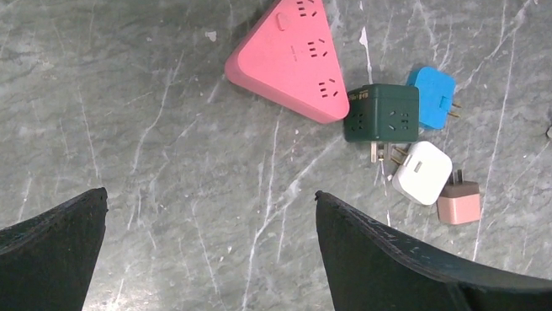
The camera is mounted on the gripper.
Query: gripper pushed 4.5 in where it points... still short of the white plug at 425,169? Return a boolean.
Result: true
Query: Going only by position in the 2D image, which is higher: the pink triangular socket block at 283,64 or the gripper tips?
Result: the pink triangular socket block at 283,64
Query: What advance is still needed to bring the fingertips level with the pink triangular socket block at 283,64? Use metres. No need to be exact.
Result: 0.21 m
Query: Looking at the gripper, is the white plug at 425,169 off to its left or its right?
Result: right
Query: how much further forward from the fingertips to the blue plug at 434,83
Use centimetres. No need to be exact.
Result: 25 cm
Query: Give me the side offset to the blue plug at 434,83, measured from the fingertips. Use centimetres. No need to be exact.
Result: right by 25 cm
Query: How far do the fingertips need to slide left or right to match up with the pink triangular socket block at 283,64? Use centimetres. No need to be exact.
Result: right by 6 cm
